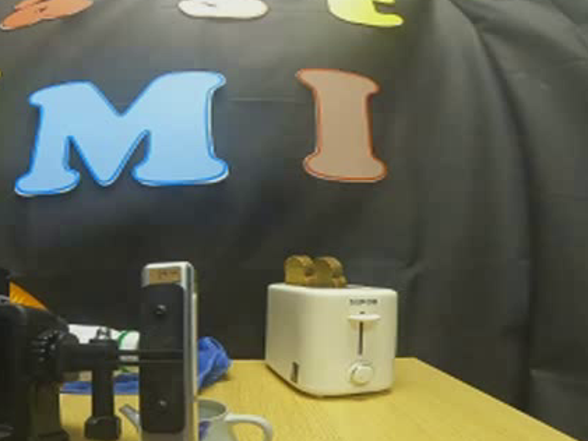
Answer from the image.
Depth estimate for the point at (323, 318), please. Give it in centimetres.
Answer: 49 centimetres
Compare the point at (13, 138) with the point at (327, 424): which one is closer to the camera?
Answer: the point at (327, 424)
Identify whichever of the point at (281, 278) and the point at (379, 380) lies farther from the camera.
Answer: the point at (281, 278)
